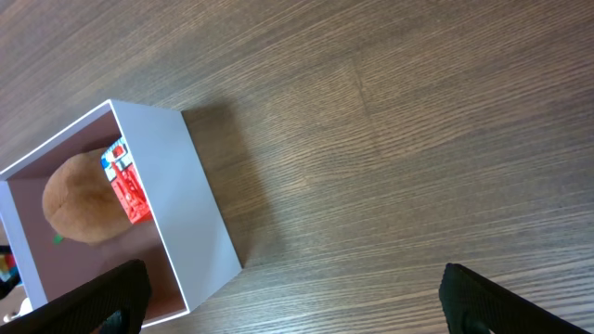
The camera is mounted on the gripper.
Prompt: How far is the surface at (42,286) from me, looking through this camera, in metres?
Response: about 0.315 metres

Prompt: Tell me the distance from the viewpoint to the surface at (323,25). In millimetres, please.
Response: about 286 millimetres

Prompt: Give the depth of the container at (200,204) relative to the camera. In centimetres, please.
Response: about 31.0 centimetres

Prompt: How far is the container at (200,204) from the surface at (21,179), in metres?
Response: about 0.208 metres

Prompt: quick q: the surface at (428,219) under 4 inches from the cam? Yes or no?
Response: no

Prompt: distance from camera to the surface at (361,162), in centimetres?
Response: about 28.2 centimetres

